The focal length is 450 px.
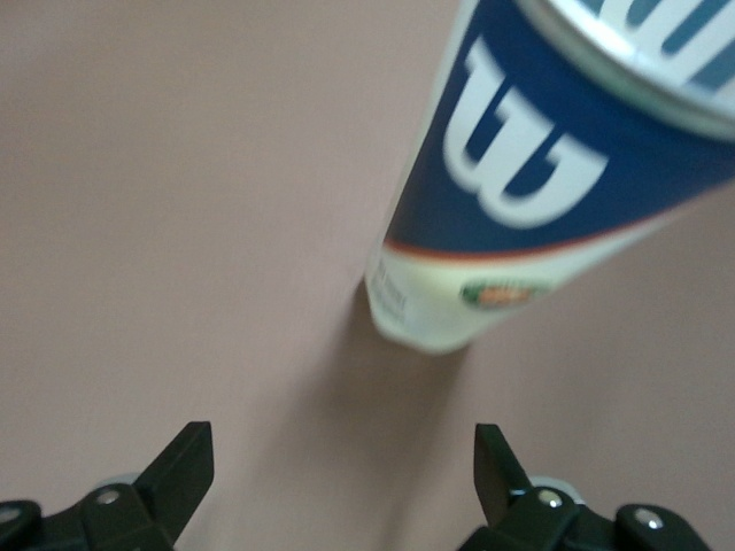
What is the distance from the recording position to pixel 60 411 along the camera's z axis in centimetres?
21.9

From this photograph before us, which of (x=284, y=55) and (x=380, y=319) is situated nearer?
(x=380, y=319)

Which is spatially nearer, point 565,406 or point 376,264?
point 376,264

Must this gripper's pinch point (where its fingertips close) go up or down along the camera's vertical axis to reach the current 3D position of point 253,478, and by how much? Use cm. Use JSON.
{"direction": "down", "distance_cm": 3.7}

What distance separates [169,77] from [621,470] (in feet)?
1.196

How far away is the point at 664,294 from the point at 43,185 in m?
0.386

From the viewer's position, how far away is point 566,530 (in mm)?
95

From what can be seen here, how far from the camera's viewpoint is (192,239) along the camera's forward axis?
0.837ft

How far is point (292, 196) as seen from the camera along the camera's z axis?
272 millimetres

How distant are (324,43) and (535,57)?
0.272 metres

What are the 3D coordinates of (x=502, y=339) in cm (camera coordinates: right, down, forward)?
(7.7, 3.5, 26.2)

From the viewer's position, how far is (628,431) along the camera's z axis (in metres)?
0.256

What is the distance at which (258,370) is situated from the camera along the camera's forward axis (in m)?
0.238

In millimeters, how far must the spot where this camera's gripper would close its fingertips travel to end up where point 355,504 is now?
80

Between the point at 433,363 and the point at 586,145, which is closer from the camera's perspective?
the point at 586,145

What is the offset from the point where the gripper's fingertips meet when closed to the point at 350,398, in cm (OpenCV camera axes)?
(-0.1, 0.2, 7.6)

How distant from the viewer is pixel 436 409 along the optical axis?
0.804 feet

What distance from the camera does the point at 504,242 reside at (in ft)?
0.412

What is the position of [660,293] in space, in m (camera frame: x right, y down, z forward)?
(0.188, 0.008, 0.286)

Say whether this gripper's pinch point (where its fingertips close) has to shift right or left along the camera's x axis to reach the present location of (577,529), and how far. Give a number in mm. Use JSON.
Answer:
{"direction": "right", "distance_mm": 56}

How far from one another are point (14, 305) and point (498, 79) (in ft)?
0.858

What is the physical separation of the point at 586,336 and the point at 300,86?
24.5 cm

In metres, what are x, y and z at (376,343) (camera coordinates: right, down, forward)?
(0.003, 0.036, 0.251)

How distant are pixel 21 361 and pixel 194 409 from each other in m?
0.090

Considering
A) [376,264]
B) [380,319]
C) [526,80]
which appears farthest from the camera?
[380,319]

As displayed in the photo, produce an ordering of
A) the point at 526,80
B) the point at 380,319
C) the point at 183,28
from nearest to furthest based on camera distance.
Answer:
the point at 526,80 → the point at 380,319 → the point at 183,28

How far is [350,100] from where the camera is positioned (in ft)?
0.984
